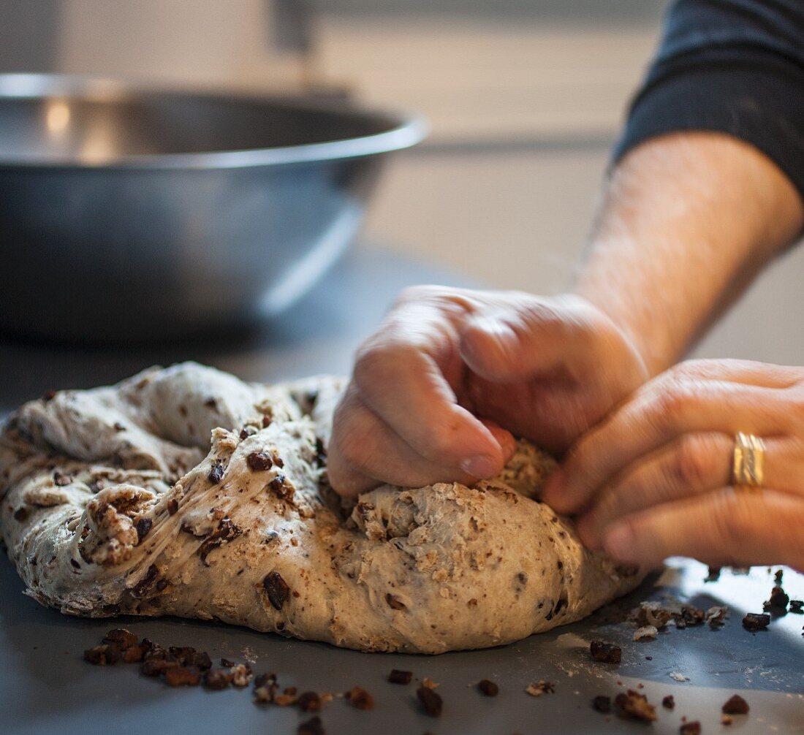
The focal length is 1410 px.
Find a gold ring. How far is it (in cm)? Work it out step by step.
Pixel: (748, 461)
Endpoints: (748, 434), (748, 486)
Size in pixels = 486 − 434 = 52 px
Physical size ≈ 2.0 cm
Distance from the camera = focal length × physical size ÷ size in pixels = 1410 × 2.0 ÷ 52 = 54.2 cm
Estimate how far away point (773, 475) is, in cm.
52.6
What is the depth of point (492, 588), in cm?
53.5
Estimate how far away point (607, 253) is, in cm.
75.0
